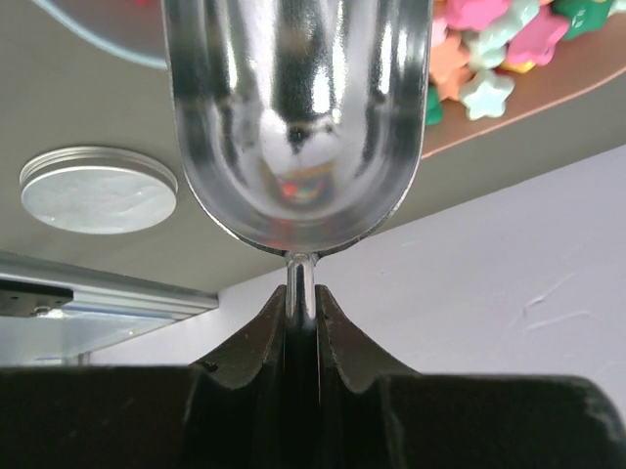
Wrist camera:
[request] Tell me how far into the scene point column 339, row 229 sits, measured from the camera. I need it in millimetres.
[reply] Approx. 109 millimetres.
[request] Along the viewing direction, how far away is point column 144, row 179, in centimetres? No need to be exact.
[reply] Approx. 22 centimetres.
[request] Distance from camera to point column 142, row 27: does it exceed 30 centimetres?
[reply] No.
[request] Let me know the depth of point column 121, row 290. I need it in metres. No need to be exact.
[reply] Approx. 0.42 metres.
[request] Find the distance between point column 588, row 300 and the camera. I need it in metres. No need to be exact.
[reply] Approx. 0.37 metres.
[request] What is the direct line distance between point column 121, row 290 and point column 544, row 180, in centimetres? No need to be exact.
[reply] Approx. 47 centimetres.
